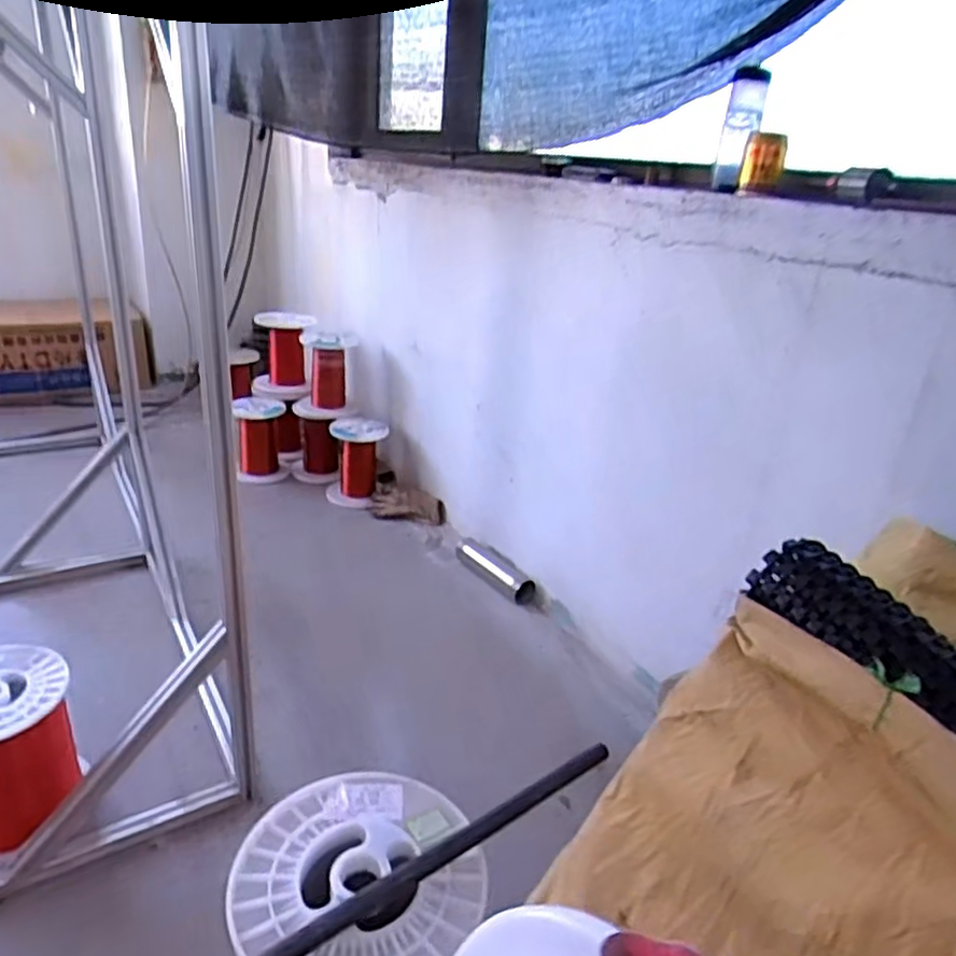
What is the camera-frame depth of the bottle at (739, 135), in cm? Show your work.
Edges: (754, 65), (727, 192)
Actual size across the view: about 20.6 cm
Size in the image = sqrt((754 - 727)^2 + (192 - 65)^2) = 130 px
Focal length: about 710 px
Depth = focal length * actual size / size in the image = 710 * 20.6 / 130 = 112.5 cm
